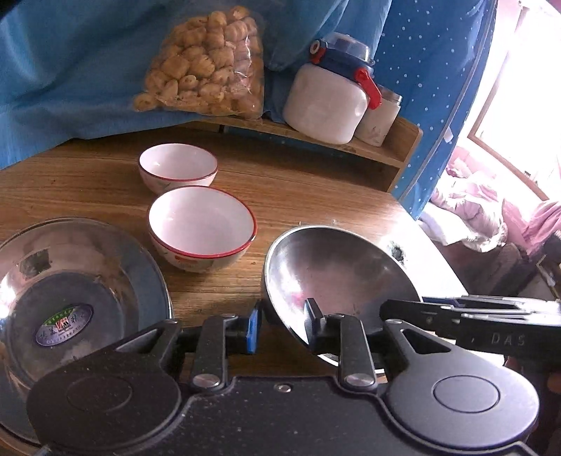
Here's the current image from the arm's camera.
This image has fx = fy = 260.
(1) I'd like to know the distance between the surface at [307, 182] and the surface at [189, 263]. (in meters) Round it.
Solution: approximately 0.26 m
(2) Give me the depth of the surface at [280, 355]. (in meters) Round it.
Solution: approximately 0.17 m
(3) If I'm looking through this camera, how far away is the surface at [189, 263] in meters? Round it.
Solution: approximately 0.17 m
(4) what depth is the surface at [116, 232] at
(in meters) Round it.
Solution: approximately 0.16 m
